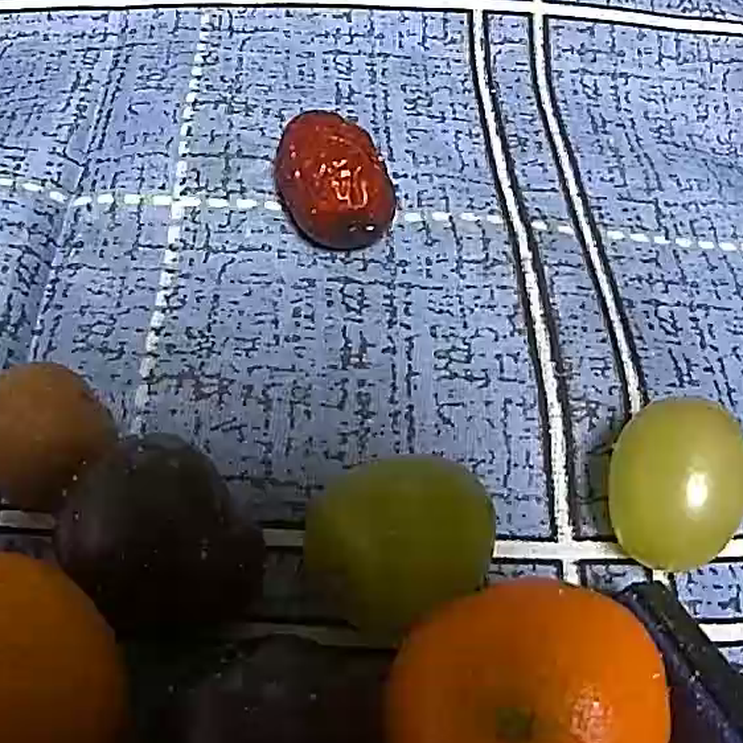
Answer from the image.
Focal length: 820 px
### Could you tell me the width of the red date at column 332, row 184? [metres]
0.020

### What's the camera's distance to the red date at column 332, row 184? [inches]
5.7

